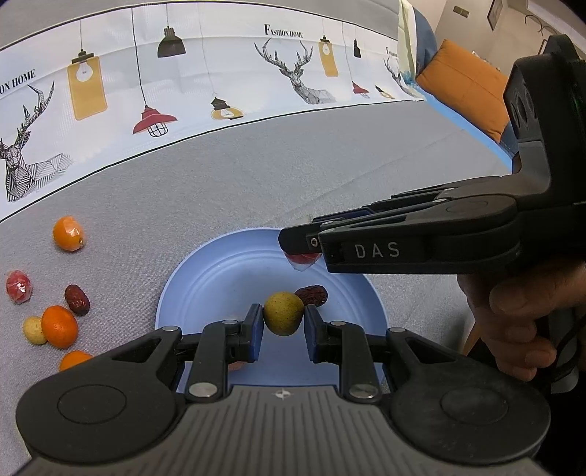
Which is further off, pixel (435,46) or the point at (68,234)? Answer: Between the point at (68,234) and pixel (435,46), the one that lies farther from the camera is pixel (435,46).
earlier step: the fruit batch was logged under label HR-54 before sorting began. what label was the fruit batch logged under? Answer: the fruit batch was logged under label HR-54.
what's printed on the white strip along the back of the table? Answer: it has deer heads with antlers and hanging lamps printed on it.
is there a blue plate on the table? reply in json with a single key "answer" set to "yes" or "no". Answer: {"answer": "yes"}
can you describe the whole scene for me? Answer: a black gripper is holding a small round yellowish-green fruit over a blue plate on a grey surface. more fruit, some orange and some reddish, sits to the left, and a hand is holding a black handle on the right. at the back there's a white printed strip, with an orange cushion off to the side.
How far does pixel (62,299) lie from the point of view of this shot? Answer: The distance from the camera to pixel (62,299) comes out to 195 millimeters.
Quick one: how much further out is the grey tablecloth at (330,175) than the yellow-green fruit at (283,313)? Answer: The additional distance from the camera to the grey tablecloth at (330,175), beyond the yellow-green fruit at (283,313), is 262 millimeters.
